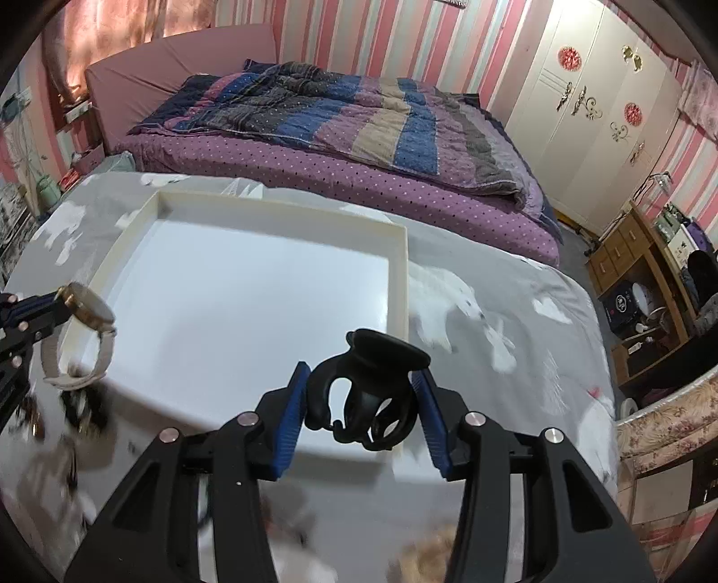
1. The spot at (248, 443): more than 3 centimetres from the lens or not? (Y/N)
Y.
2. ok so the spot at (365, 415) and the spot at (174, 412), which one is further away from the camera in this shot
The spot at (174, 412).
3. Could you work out the distance between the spot at (183, 350) and the spot at (248, 443) in cm? Round it.
About 20 centimetres.
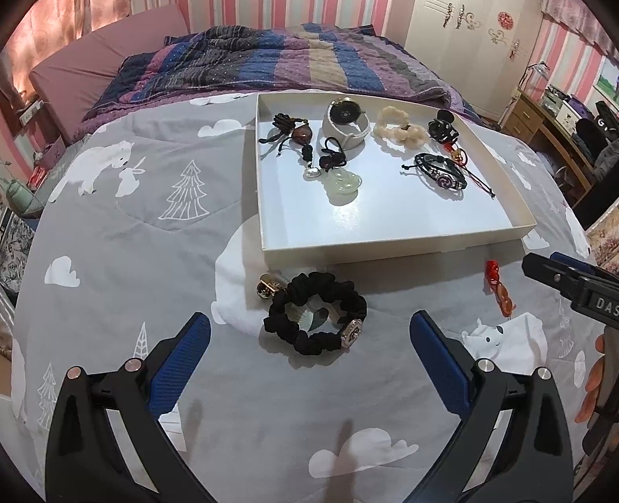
4. The spot at (231, 69): more than 50 centimetres from the lens or not? (Y/N)
Y.
5. ok so the spot at (360, 152) and the spot at (359, 49), which one is further away from the camera in this shot
The spot at (359, 49).
6. Could you work out the distance between the spot at (288, 78) and the spot at (279, 379) in cm? Round it.
About 109 centimetres.
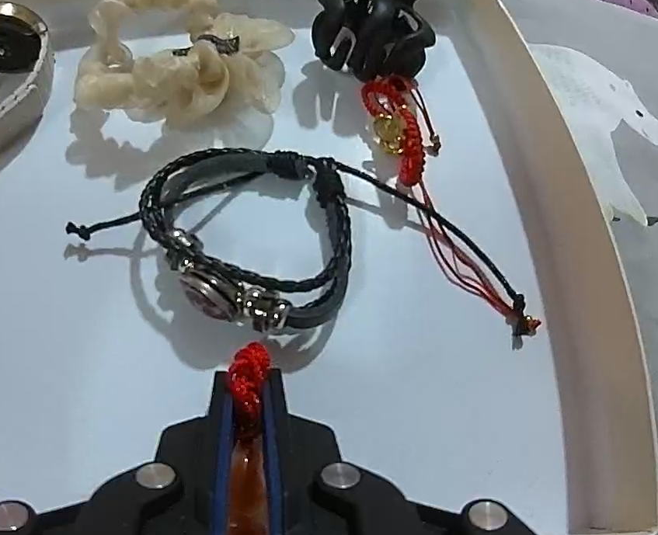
7. The spot at (209, 20): more than 35 centimetres from the lens or not? (Y/N)
N.
8. ok so the spot at (25, 85) and the spot at (614, 283), which one is further away from the camera in this shot
The spot at (25, 85).
9. Could you work out the distance between the spot at (318, 231) and the spot at (37, 397) in cm? Round it.
About 10 centimetres.
